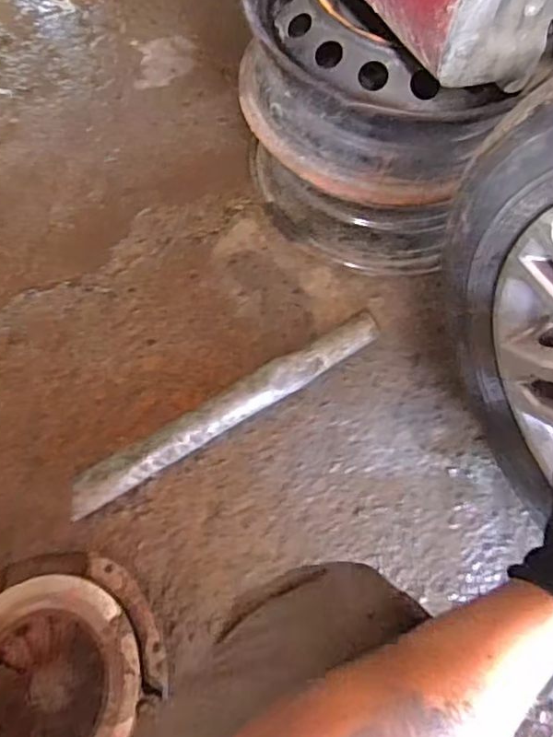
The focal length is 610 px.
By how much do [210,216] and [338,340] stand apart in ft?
0.888

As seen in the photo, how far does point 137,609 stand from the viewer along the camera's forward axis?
27.51 inches

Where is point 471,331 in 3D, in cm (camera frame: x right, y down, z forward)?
(18.4, -4.1, 58.1)

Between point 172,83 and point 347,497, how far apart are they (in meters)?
0.710

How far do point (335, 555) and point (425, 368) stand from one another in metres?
0.250

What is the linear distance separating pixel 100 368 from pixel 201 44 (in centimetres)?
59.9

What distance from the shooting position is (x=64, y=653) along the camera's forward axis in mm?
726

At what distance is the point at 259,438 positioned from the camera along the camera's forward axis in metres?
0.815

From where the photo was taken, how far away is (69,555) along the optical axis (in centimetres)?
73.1

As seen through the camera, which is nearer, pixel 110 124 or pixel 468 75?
pixel 468 75

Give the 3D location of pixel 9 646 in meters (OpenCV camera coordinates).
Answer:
(-0.273, 0.269, 0.715)

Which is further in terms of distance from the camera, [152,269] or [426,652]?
[152,269]

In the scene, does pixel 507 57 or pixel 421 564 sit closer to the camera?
pixel 507 57

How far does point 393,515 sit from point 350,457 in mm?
80

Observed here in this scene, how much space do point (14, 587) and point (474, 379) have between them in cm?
52.6

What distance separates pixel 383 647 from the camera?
39.9 centimetres

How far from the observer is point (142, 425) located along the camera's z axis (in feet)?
2.611

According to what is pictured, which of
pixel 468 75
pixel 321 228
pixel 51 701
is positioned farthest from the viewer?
pixel 321 228

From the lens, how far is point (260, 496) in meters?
0.787

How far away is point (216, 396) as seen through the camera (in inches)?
30.79

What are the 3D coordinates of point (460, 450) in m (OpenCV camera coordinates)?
(0.226, 0.089, 0.790)

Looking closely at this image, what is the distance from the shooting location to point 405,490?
2.553 ft

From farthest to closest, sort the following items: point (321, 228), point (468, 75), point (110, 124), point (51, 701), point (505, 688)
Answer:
point (110, 124) > point (321, 228) > point (51, 701) > point (468, 75) > point (505, 688)
